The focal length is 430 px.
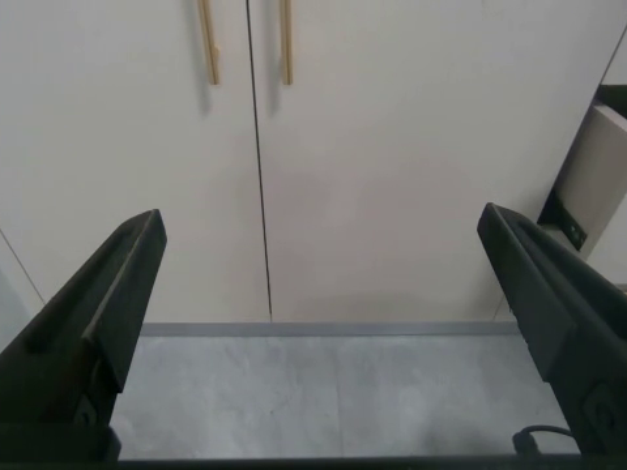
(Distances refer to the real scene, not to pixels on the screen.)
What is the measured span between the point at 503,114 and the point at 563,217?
7.46 inches

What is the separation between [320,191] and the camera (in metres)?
0.56

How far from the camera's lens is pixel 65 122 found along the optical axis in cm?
47.0

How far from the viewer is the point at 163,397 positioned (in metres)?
0.72

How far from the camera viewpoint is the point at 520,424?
70.6 centimetres

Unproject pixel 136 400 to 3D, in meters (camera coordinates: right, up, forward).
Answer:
(-0.306, -0.285, 0.712)

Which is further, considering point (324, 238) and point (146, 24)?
point (324, 238)

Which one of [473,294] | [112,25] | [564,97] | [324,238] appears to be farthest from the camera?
[473,294]

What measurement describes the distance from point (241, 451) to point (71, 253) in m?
0.40

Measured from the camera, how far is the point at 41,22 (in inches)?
15.92

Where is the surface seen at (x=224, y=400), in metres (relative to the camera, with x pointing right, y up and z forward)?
(-0.155, -0.284, 0.719)

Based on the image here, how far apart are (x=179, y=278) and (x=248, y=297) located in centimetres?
11.3

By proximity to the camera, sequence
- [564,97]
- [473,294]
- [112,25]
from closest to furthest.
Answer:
[112,25]
[564,97]
[473,294]

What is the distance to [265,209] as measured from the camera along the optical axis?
0.57 meters

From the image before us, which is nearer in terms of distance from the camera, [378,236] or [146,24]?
[146,24]

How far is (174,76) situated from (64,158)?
17.8 centimetres

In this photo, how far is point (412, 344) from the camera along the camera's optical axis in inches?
32.06

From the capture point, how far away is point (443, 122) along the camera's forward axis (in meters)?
0.51

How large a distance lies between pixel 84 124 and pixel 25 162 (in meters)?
0.10

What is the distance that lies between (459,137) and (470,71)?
8.1 centimetres

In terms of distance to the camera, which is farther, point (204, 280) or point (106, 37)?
point (204, 280)

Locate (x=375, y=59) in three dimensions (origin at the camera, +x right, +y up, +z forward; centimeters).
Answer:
(6.5, 18.6, 45.5)

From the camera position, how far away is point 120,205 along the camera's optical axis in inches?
21.59
